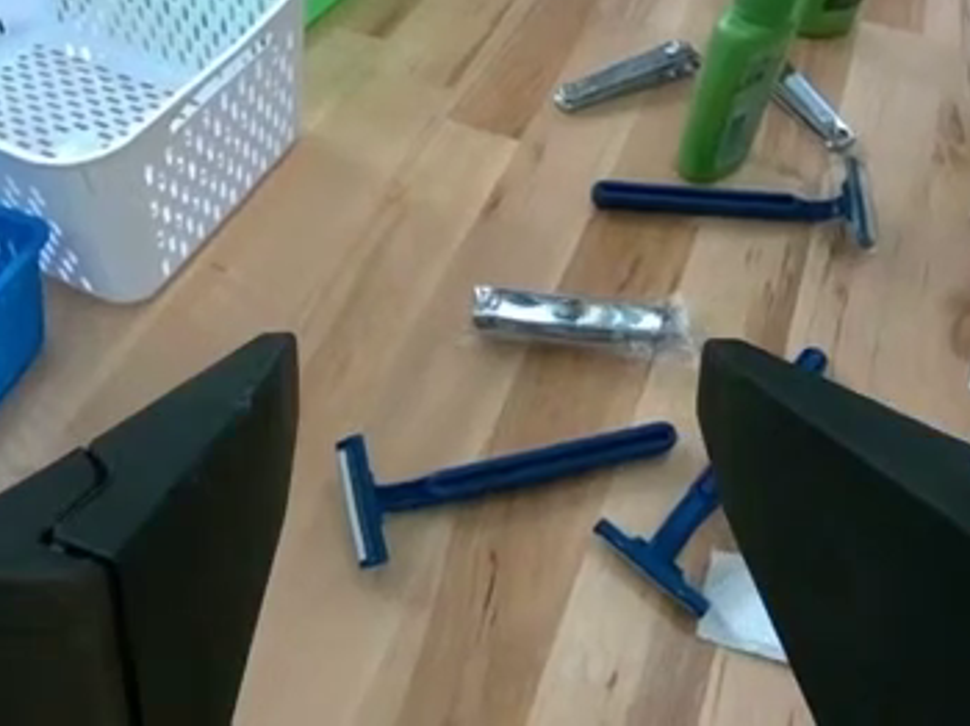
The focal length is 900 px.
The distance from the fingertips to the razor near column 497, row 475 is 19.5 cm.
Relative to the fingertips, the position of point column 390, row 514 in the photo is lower.
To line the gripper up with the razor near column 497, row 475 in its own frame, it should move 1.5 cm right and 11.9 cm down.
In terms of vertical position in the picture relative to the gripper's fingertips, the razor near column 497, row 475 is further down.
